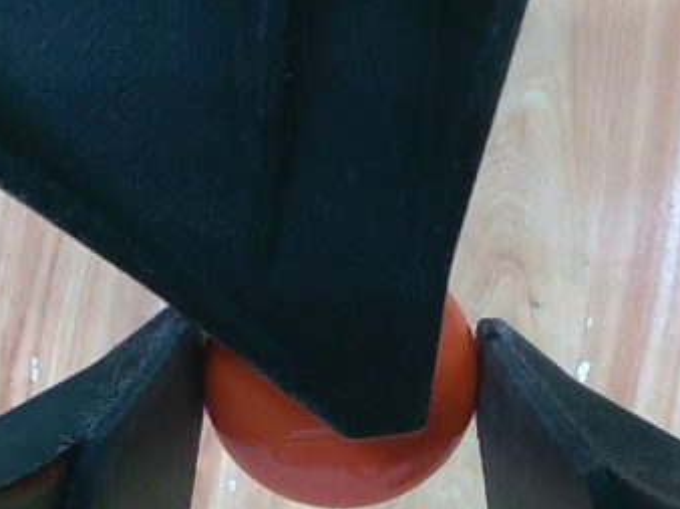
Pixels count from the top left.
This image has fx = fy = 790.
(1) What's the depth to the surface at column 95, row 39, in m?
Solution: 0.073
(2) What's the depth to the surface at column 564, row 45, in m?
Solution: 0.263
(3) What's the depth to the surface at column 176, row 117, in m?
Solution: 0.079
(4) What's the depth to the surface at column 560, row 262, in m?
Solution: 0.253
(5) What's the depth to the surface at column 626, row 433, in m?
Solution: 0.088
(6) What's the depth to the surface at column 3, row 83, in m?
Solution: 0.073
